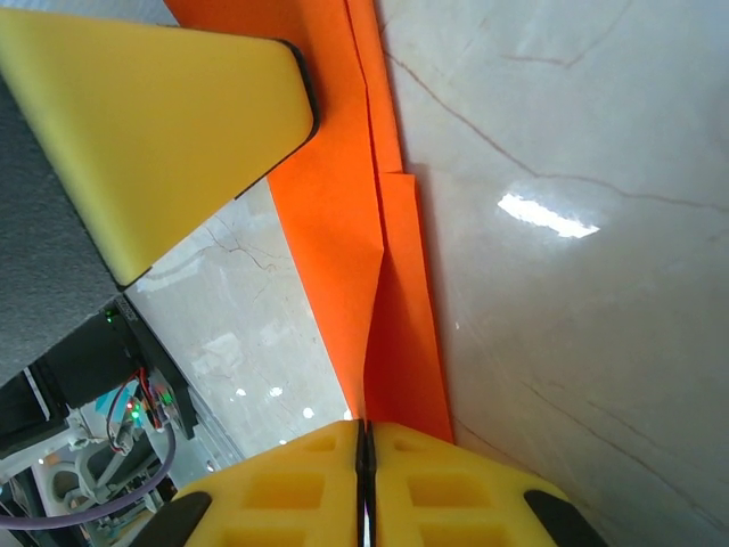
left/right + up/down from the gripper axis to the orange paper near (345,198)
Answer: left: 4 mm and up: 50 mm
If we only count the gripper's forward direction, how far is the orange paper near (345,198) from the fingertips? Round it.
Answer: approx. 1 centimeter
